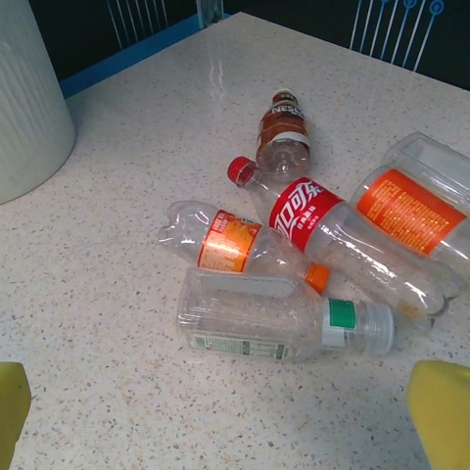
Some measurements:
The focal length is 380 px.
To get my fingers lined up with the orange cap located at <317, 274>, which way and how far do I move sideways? 0.089m to the right
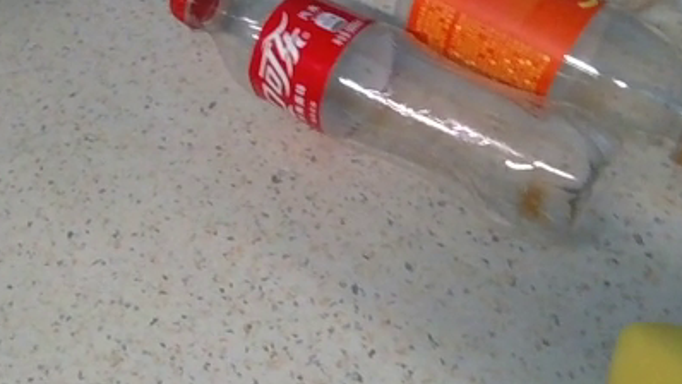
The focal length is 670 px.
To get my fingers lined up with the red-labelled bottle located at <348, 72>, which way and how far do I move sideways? 0.035m to the right
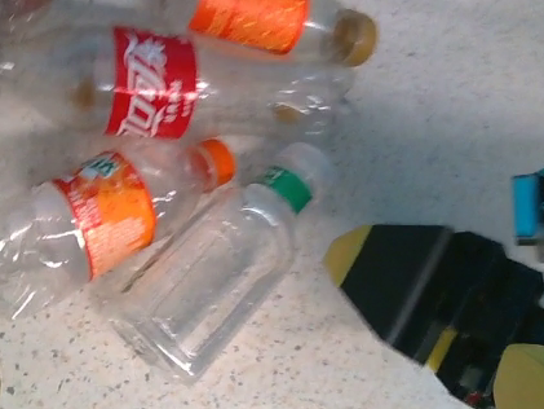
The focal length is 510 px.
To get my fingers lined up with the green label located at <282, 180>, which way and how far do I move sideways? 0.022m to the right
